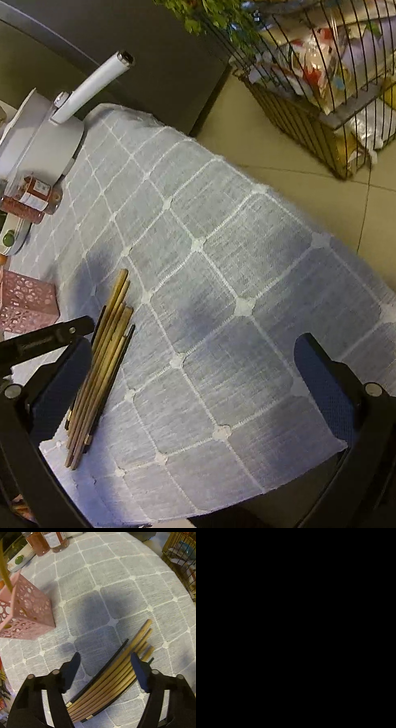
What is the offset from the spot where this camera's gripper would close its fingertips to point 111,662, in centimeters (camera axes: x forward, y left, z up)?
(0.8, -0.9, -1.6)

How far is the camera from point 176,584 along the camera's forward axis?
137 mm

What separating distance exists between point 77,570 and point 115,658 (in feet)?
0.62

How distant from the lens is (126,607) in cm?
14.6

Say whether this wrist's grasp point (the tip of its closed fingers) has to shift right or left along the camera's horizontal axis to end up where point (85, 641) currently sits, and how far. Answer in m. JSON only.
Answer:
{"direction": "left", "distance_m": 0.031}

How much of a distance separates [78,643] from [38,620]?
7.3 centimetres

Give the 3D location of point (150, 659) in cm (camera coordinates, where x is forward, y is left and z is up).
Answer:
(12.9, -8.6, -5.0)

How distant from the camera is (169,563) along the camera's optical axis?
13.9 cm

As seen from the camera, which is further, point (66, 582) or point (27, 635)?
point (66, 582)

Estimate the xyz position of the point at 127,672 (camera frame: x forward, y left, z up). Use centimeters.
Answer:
(12.9, -4.5, -6.6)

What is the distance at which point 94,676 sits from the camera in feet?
0.45

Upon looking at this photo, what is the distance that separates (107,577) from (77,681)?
0.20 meters

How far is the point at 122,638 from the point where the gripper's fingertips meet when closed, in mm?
37

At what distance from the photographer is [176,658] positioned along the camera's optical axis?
0.12 metres

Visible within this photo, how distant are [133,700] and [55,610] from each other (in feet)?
0.72

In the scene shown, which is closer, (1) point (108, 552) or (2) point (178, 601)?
(2) point (178, 601)

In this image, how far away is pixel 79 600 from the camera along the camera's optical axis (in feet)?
0.52

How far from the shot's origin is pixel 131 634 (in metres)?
0.14

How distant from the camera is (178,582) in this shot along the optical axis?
13.7 cm

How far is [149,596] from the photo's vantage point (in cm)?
14.3

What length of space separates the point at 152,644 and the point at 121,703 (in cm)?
11.9

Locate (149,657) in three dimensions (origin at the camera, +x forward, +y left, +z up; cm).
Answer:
(13.0, -8.3, -4.4)

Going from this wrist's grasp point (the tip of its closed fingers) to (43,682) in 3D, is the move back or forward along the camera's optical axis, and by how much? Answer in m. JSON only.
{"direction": "back", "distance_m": 0.066}

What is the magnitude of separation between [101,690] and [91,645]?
77mm
